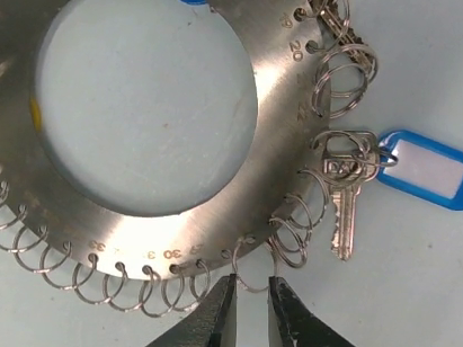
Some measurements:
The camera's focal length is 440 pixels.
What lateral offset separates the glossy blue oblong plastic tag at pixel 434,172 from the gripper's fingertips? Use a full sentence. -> The left/right gap between the gripper fingers and the glossy blue oblong plastic tag at pixel 434,172 measures 2.9 inches to the right.
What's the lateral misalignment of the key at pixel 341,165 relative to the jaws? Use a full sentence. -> To be in line with the key at pixel 341,165, the fingertips should slide 1.4 inches to the right.
